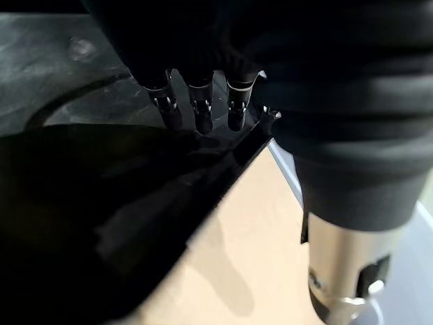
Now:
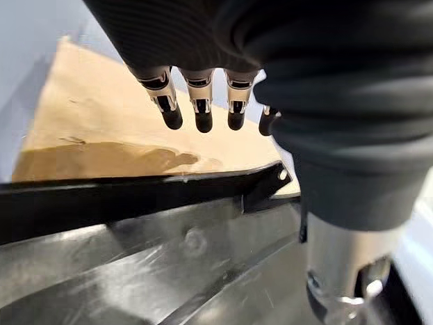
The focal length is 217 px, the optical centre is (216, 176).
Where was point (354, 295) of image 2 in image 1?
on the gripper
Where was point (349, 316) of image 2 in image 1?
on the gripper
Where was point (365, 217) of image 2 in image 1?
on the gripper
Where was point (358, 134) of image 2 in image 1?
on the gripper
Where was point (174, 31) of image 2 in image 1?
on the gripper
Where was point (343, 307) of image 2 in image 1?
on the gripper
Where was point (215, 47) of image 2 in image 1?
on the gripper
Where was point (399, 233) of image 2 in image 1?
on the gripper
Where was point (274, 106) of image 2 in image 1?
on the gripper
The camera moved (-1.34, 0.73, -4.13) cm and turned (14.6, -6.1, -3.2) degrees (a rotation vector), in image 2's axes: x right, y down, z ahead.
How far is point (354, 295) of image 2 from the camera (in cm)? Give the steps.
Same point in image 1: it moves with the camera, so can't triangulate
Depth ≈ 7.2 cm
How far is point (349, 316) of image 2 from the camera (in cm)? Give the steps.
Same point in image 1: it moves with the camera, so can't triangulate
Depth ≈ 7.8 cm
